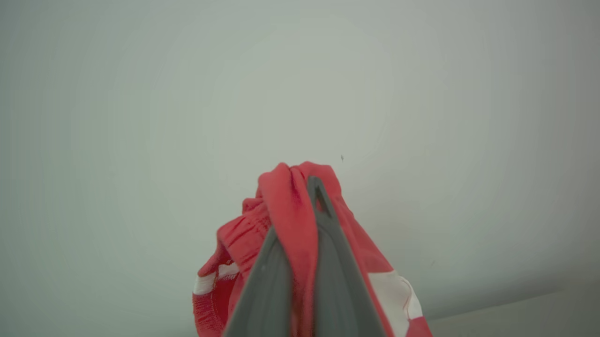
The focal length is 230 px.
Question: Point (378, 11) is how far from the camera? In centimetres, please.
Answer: Point (378, 11) sits about 33.7 centimeters away.

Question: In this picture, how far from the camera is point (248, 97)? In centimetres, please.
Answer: 34.8 centimeters or so.

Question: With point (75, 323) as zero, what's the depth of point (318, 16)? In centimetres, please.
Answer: Looks like -9.7 centimeters.

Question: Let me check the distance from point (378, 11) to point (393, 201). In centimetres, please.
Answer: Close to 30.5 centimeters.

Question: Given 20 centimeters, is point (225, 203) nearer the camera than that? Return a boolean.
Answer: false

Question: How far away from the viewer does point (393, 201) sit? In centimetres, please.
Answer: Somewhere near 41.5 centimeters.

